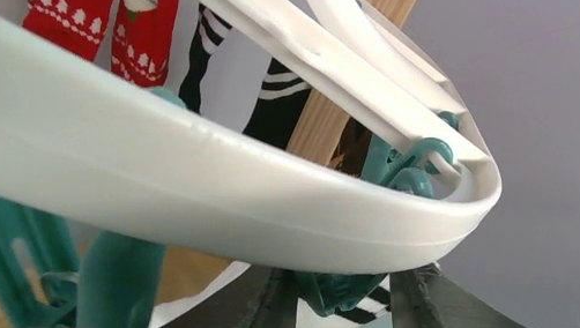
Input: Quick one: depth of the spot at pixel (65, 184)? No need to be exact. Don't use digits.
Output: Eight centimetres.
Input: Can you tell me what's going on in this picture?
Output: A close-up, tilted view shows a white plastic hanging rack with teal clips, with red patterned and black-and-white striped socks nearby and dark gripper fingers at the bottom edge.
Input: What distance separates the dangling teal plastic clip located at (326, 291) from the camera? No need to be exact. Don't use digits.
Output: Twelve centimetres.
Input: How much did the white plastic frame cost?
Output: Can't tell from the photo.
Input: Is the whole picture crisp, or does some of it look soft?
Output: Some of it looks soft and blurry.
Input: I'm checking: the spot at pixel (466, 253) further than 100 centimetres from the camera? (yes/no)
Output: No.
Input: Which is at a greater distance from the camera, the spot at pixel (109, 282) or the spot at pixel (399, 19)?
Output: The spot at pixel (399, 19).
